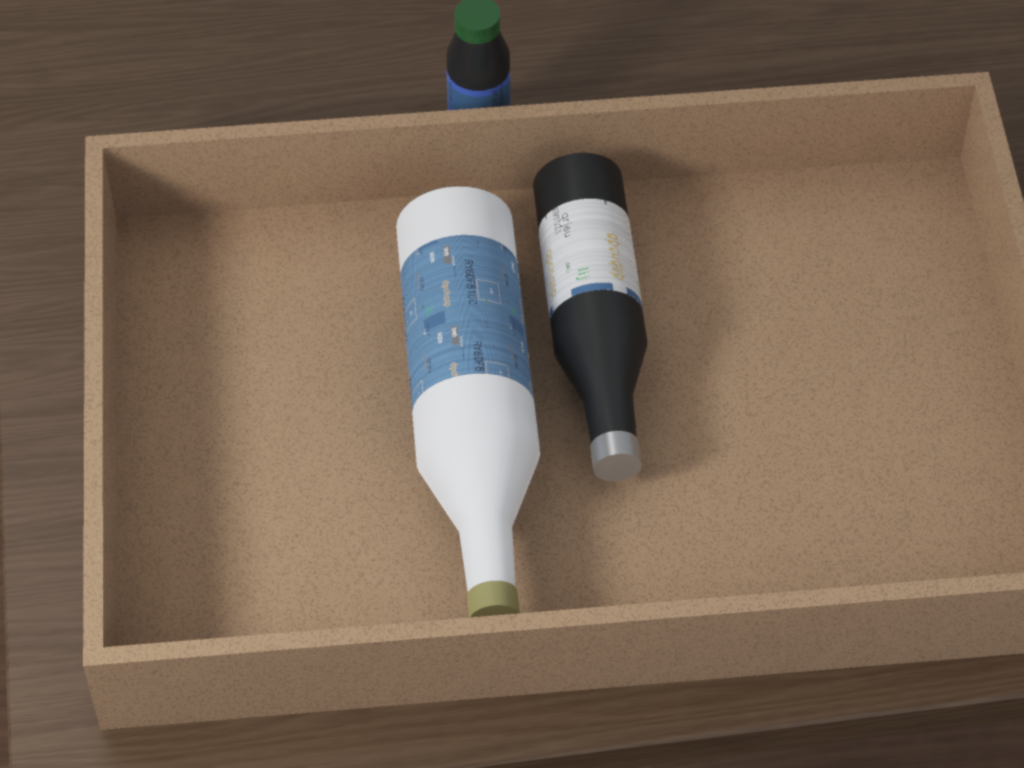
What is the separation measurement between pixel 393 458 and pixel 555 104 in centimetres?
26.6

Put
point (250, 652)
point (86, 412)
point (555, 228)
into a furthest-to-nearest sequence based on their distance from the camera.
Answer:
point (555, 228), point (86, 412), point (250, 652)

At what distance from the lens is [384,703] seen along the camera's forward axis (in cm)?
156.1

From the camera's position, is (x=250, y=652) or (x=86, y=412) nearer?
(x=250, y=652)

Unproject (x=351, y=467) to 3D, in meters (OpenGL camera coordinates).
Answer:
(-0.101, -0.053, -1.661)

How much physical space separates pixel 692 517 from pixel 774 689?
0.128m

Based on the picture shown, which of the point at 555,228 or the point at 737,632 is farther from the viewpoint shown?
the point at 555,228

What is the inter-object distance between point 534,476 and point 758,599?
0.199 meters

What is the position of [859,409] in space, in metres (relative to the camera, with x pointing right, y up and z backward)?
(0.222, -0.016, -1.686)

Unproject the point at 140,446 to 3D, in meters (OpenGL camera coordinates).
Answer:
(-0.235, -0.040, -1.671)

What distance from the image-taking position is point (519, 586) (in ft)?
5.278

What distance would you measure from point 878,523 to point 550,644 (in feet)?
0.793

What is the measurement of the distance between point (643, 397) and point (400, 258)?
0.592ft

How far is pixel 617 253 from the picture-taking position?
1691mm

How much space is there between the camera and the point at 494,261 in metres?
1.669

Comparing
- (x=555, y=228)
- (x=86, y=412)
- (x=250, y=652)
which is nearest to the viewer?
(x=250, y=652)

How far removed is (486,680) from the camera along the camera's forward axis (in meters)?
1.550

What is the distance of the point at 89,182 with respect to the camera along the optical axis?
67.16 inches

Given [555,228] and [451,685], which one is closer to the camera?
[451,685]

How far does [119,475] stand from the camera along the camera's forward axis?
1658 mm

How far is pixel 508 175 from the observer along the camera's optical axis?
1.783 metres

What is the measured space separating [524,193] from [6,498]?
16.04 inches

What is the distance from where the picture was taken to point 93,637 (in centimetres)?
150.6
